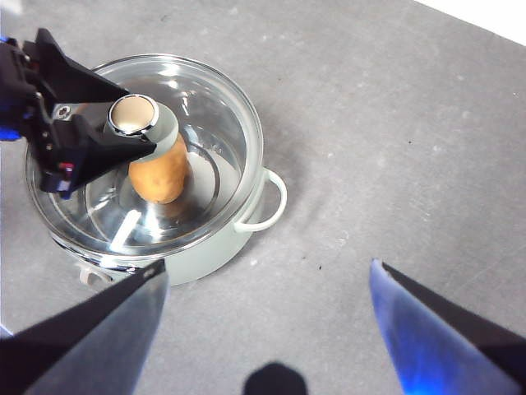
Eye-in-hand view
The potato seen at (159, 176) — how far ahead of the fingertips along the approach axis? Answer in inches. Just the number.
10.8
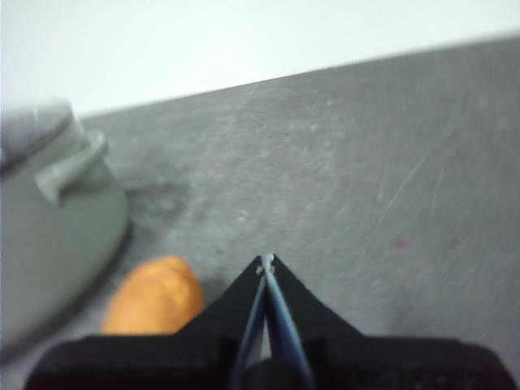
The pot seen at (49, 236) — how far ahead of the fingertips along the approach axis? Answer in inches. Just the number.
5.7
